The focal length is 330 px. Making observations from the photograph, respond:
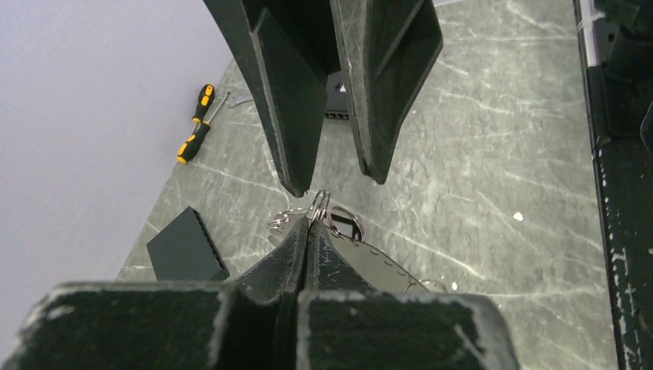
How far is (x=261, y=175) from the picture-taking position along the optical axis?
0.578 metres

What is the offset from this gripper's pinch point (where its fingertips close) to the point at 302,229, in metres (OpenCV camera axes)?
(-0.003, -0.001, -0.022)

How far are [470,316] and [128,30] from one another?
76.8cm

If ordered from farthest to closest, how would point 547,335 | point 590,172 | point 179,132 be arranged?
point 179,132, point 590,172, point 547,335

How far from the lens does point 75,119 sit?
1.793 feet

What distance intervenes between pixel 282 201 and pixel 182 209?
0.220m

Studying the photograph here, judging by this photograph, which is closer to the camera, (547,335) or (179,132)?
(547,335)

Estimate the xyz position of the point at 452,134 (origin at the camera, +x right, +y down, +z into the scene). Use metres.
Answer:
(0.176, -0.073, 0.461)

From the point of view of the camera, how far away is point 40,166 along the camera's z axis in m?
0.506

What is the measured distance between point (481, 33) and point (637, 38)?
223 mm

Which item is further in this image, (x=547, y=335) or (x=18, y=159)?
(x=18, y=159)

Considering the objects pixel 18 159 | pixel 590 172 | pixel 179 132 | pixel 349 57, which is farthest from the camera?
pixel 179 132

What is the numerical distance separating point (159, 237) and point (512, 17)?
68.6 centimetres

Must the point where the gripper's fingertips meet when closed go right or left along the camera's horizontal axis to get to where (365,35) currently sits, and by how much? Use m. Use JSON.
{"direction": "right", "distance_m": 0.019}

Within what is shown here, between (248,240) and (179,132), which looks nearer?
(248,240)

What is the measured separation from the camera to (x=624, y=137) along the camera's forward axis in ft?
1.190

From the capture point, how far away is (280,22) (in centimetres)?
14.1

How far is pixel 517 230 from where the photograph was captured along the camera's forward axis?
14.34 inches

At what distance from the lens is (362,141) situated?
0.115m

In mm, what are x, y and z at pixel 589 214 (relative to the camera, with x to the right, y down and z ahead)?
(275, 29, 343)

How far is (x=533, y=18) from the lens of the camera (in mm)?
507

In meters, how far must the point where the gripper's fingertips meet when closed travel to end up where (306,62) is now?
0.077

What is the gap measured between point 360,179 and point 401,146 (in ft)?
0.254

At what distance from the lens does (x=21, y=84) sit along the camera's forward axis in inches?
19.16

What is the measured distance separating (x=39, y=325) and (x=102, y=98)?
68.4 centimetres

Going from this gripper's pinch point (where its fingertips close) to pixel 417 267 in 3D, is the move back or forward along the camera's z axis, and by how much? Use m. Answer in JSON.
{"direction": "forward", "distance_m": 0.239}

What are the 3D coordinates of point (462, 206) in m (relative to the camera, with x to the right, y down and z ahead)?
(0.166, 0.024, 0.403)
